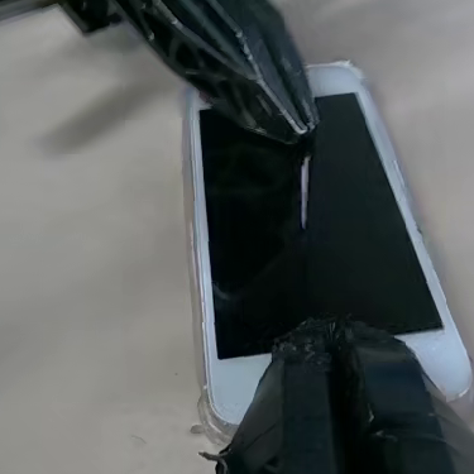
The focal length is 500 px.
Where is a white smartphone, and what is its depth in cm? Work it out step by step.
Pixel: (367, 194)
Opposite edges: (192, 260), (421, 235)
Size in the image = sqrt((421 - 192)^2 + (260 - 235)^2) = 230 px
Real size ≈ 6.1 cm
Depth = focal length * real size / size in the image = 500 * 6.1 / 230 = 13.3 cm
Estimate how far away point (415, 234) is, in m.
0.133
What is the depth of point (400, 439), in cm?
6.0
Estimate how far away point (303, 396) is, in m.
0.067
